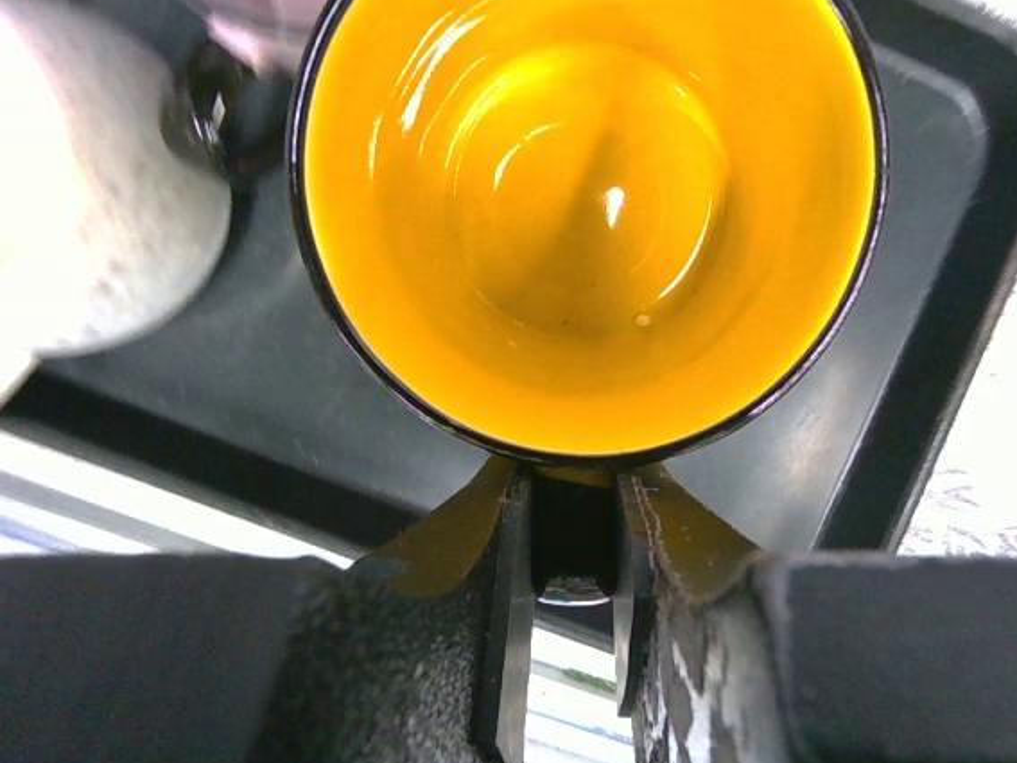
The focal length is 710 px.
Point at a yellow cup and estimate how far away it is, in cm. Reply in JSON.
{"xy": [587, 157], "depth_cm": 13.3}
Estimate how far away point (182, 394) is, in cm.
23.9
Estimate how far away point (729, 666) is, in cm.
4.7
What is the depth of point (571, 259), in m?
0.138
